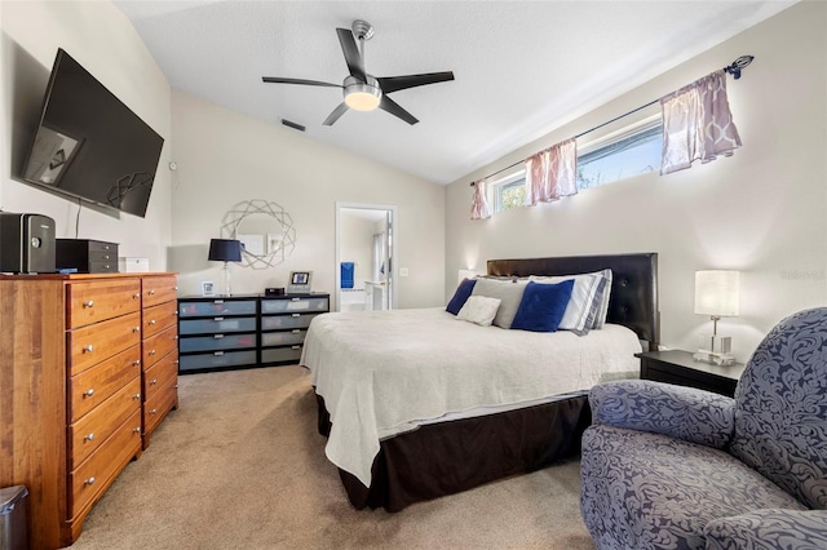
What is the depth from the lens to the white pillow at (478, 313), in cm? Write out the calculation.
Edge pixels: (462, 305), (496, 315)
Actual span parallel to the image plane ~ 28.7 cm
Span in the image = sqrt((496 - 462)**2 + (315 - 305)**2) = 35 px
Focal length ~ 340 px
Depth = focal length * actual span / span in the image = 340 * 28.7 / 35 = 278.8 cm
